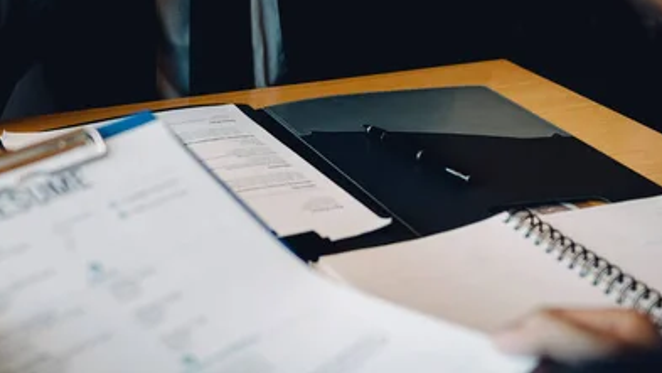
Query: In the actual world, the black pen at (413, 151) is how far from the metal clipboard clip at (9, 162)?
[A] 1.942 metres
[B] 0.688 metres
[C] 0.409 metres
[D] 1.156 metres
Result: C
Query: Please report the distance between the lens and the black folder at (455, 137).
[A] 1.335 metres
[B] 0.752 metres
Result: A
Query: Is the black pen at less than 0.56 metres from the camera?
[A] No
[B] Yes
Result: A
